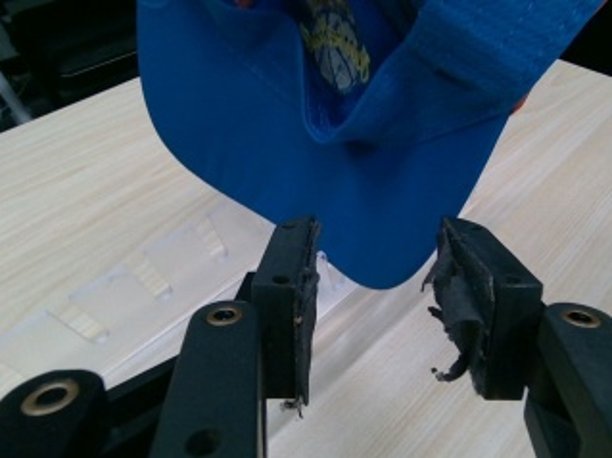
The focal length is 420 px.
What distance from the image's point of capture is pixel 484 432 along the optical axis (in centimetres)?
21.0

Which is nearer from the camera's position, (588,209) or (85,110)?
(588,209)

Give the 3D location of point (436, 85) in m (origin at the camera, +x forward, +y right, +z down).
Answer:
(0.117, 0.038, -0.042)

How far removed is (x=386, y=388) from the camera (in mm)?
231

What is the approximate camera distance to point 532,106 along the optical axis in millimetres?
394

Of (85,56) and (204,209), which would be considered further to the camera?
(85,56)

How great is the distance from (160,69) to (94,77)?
1070mm

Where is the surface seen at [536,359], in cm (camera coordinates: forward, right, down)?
(7.3, 4.2, 2.4)

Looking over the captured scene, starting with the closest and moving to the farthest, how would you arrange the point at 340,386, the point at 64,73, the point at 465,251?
1. the point at 465,251
2. the point at 340,386
3. the point at 64,73

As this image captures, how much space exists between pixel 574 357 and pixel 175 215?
1.033ft

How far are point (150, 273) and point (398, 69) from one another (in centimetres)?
23.6

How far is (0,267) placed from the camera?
0.319m

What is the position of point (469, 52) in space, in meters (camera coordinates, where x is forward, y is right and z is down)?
(0.100, 0.041, -0.044)

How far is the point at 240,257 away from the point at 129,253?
0.299 ft

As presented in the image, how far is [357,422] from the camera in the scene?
0.724ft

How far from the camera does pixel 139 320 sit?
0.251 m

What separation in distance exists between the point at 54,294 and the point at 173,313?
0.308ft

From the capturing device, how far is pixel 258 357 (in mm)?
63

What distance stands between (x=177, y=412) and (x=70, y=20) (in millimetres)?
1297

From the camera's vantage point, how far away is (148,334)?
10.30 inches

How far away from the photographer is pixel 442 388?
227 millimetres

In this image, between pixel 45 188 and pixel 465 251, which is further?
pixel 45 188

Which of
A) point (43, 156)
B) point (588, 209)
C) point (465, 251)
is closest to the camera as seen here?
point (465, 251)
